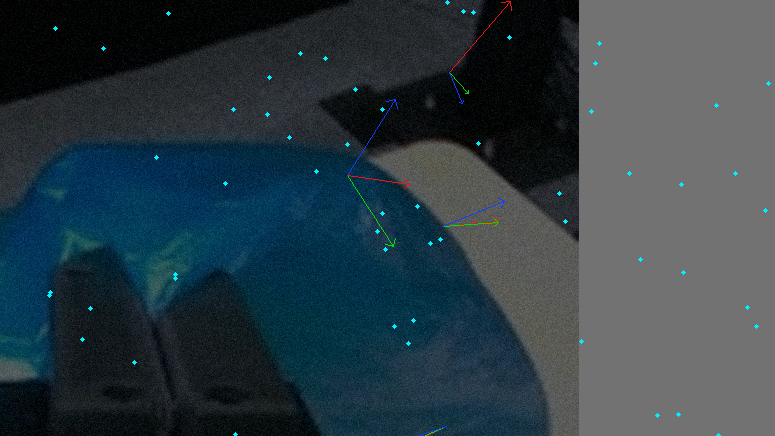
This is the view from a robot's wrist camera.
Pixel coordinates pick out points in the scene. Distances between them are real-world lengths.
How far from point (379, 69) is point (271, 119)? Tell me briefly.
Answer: About 0.7 feet.
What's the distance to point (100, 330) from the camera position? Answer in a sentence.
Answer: Its depth is about 0.3 feet.
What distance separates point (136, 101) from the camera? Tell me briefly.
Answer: Somewhere near 5.3 feet.
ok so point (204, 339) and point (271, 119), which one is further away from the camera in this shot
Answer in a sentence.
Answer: Point (271, 119), it's more distant.
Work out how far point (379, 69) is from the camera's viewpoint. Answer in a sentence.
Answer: The camera is 5.7 feet from point (379, 69).
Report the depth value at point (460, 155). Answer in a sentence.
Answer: The camera is 2.2 feet from point (460, 155).
